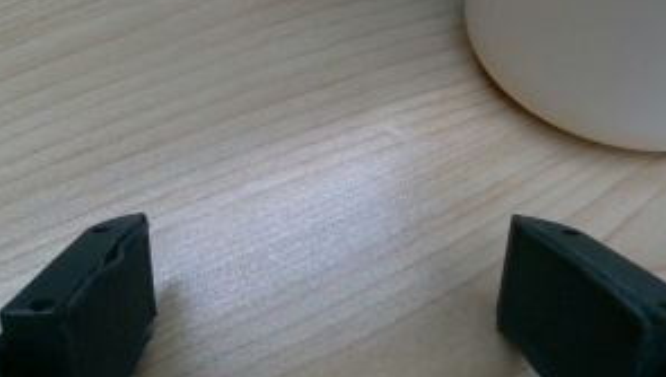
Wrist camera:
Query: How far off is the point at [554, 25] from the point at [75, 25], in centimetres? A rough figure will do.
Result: 13 cm
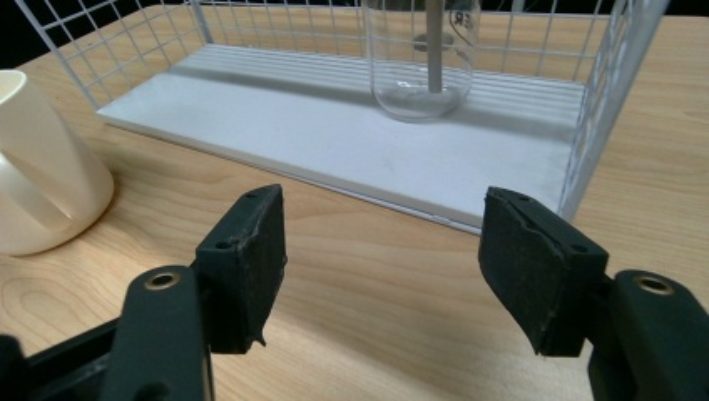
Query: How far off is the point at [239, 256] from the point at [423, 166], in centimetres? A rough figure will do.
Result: 17 cm
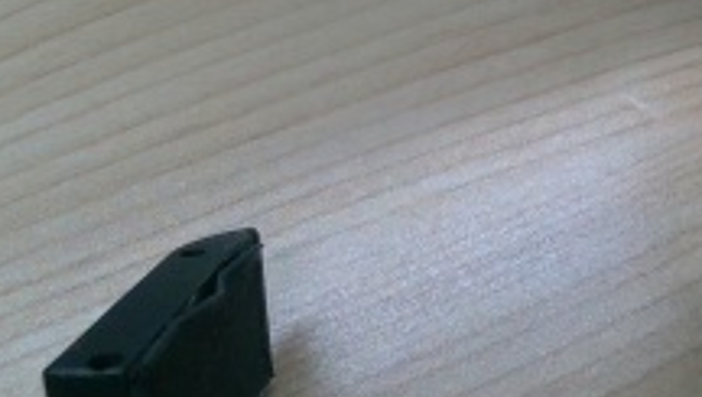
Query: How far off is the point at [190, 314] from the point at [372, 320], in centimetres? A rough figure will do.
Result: 4 cm
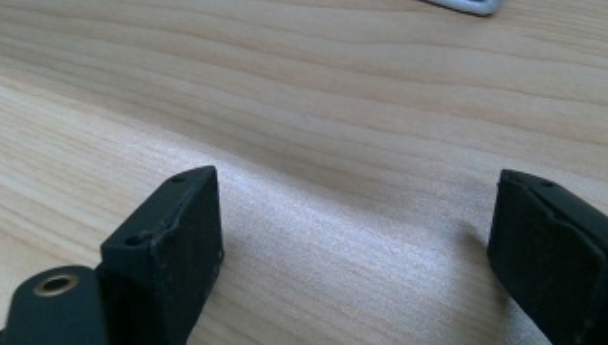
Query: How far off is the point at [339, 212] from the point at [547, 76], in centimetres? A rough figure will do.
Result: 8 cm
